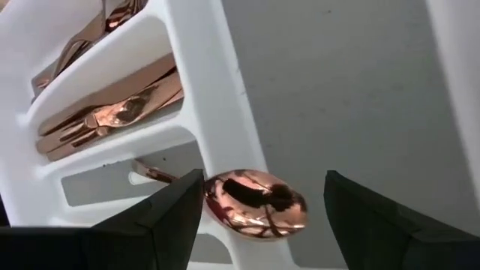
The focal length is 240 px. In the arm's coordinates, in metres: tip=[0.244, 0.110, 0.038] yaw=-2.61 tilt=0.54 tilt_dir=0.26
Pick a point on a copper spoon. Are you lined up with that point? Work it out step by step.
Copper spoon: at (255, 202)
Where the gripper would land: (270, 171)
Offset right in the image ≈ -0.004 m
Offset up in the image ≈ -0.013 m
Image right, in the arm's axes = (cos(yaw), sin(yaw)) = (cos(-2.61), sin(-2.61)) = (-0.862, -0.507)
Image up, in the arm's axes = (-sin(yaw), cos(yaw)) = (0.507, -0.862)
Move = offset right × image right + offset up × image up = -0.004 × (-0.862, -0.507) + (-0.013) × (0.507, -0.862) = (-0.003, 0.013) m
Goal = tip + move = (0.244, 0.110) + (-0.003, 0.013) = (0.241, 0.123) m
Distance to move = √((-0.003)² + 0.013²) = 0.013 m
Lined up (within 0.02 m)? 0.013 < 0.02, so yes
